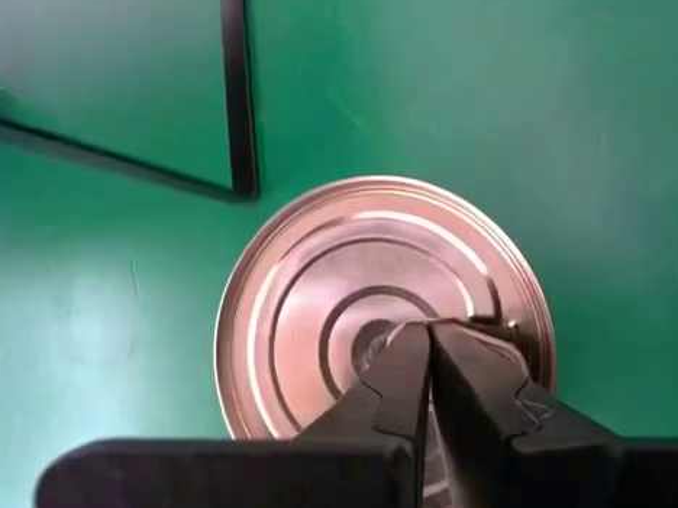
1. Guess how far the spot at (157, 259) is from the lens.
Looking through the camera, the spot at (157, 259) is about 19.3 centimetres away.
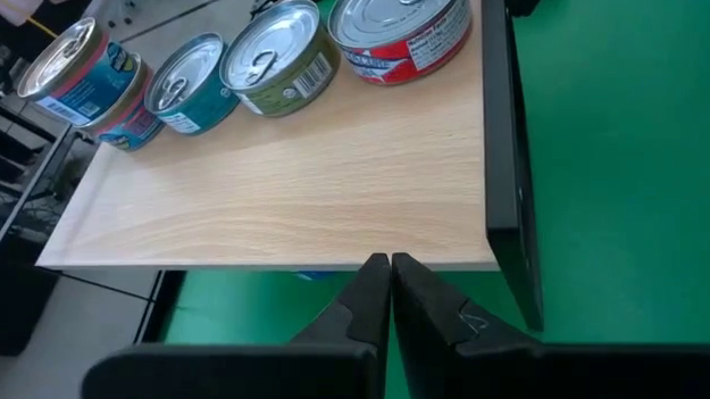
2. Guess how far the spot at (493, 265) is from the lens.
Looking through the camera, the spot at (493, 265) is about 15.5 centimetres away.
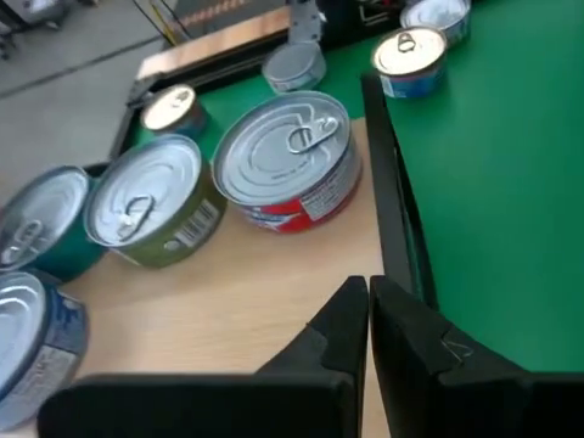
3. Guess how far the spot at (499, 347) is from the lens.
Looking through the camera, the spot at (499, 347) is about 28.1 centimetres away.
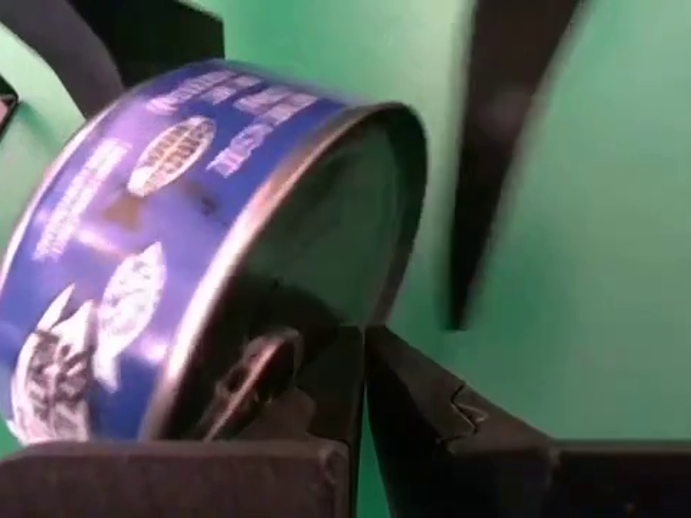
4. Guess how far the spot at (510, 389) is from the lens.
Looking through the camera, the spot at (510, 389) is about 11.8 centimetres away.
